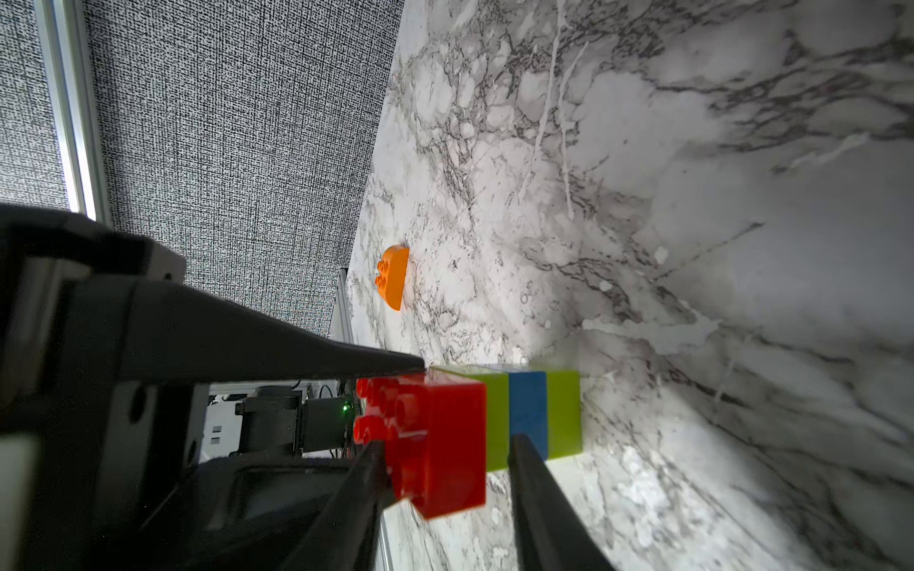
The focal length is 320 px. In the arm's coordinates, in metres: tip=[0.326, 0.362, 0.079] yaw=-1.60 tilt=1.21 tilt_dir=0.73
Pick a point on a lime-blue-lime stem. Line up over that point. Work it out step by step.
Lime-blue-lime stem: pixel (528, 410)
Where the gripper would land: (447, 459)
Offset right in the picture ≈ -0.006 m (measured in the arm's xy plane; from this camera angle, the point appears right of the landing spot)
Offset up in the picture ≈ 0.011 m
Picture right, in the arm's axes = (cos(yaw), sin(yaw)) = (cos(-1.60), sin(-1.60)) = (-0.029, -1.000)
Picture up, in the arm's axes = (-sin(yaw), cos(yaw)) = (1.000, -0.029)
Move = offset right × picture right + offset up × picture up = -0.006 × (-0.029, -1.000) + 0.011 × (1.000, -0.029) = (0.011, 0.006) m
Target = tip + move = (0.326, 0.362) + (0.011, 0.006) = (0.337, 0.368) m
Length of the move = √(0.011² + 0.006²) = 0.013 m
Lined up before moving (within 0.02 m)? 0.013 < 0.02, so yes
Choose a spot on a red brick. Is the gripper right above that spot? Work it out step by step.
Red brick: pixel (445, 434)
Where the gripper would land: (447, 459)
Offset right in the picture ≈ 0.007 m
Offset up in the picture ≈ 0.007 m
Picture right, in the arm's axes = (cos(yaw), sin(yaw)) = (cos(-1.60), sin(-1.60)) = (-0.029, -1.000)
Picture up, in the arm's axes = (-sin(yaw), cos(yaw)) = (1.000, -0.029)
Move = offset right × picture right + offset up × picture up = 0.007 × (-0.029, -1.000) + 0.007 × (1.000, -0.029) = (0.007, -0.007) m
Target = tip + move = (0.326, 0.362) + (0.007, -0.007) = (0.333, 0.355) m
Length of the move = √(0.007² + (-0.007)²) = 0.010 m
Lined up (within 0.02 m)? 0.010 < 0.02, so yes
